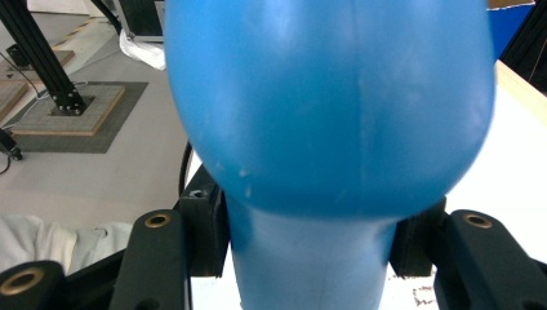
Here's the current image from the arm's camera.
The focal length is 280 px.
How far is the spot at pixel (159, 153) from the spot at pixel (29, 98), in centimetres? Answer in JSON. Answer: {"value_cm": 95}
How far is the spot at pixel (17, 63) from the spot at pixel (168, 93), in centimetres? Answer in JSON. Answer: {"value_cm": 110}
How far is the spot at pixel (258, 146) from the spot at pixel (137, 49), in centimetres? Answer in JSON. Answer: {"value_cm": 219}
How far is the spot at pixel (29, 98) from me, looking through this camera, in centimetres? Answer in JSON. Answer: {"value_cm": 159}
